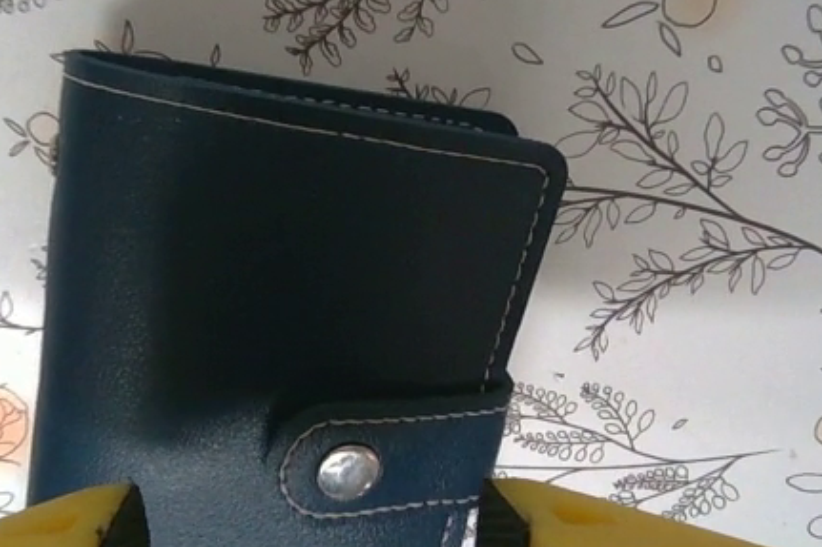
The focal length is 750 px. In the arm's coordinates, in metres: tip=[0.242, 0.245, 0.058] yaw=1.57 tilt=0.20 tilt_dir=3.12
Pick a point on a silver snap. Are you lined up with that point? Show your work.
Silver snap: at (349, 471)
Going straight down, the gripper lands at: (312, 457)
Gap right in the picture ≈ 0.005 m
Gap up in the picture ≈ -0.003 m
Picture right, in the arm's axes = (cos(yaw), sin(yaw)) = (cos(1.57), sin(1.57)) = (0.001, 1.000)
Picture up, in the arm's axes = (-sin(yaw), cos(yaw)) = (-1.000, 0.001)
Move = gap right * picture right + gap up * picture up = 0.005 * (0.001, 1.000) + (-0.003) * (-1.000, 0.001) = (0.003, 0.005) m
Target = tip + move = (0.242, 0.245) + (0.003, 0.005) = (0.245, 0.250) m
Distance to move = sqrt(0.003^2 + 0.005^2) = 0.006 m
Lined up (within 0.02 m)? 0.006 < 0.02, so yes
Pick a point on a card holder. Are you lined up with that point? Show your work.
Card holder: at (281, 290)
Going straight down, the gripper lands at: (312, 457)
Gap right in the picture ≈ -0.004 m
Gap up in the picture ≈ 0.024 m
Picture right, in the arm's axes = (cos(yaw), sin(yaw)) = (cos(1.57), sin(1.57)) = (0.001, 1.000)
Picture up, in the arm's axes = (-sin(yaw), cos(yaw)) = (-1.000, 0.001)
Move = gap right * picture right + gap up * picture up = -0.004 * (0.001, 1.000) + 0.024 * (-1.000, 0.001) = (-0.024, -0.004) m
Target = tip + move = (0.242, 0.245) + (-0.024, -0.004) = (0.218, 0.241) m
Distance to move = sqrt((-0.024)^2 + (-0.004)^2) = 0.024 m
Lined up (within 0.02 m)? 0.024 >= 0.02, so no
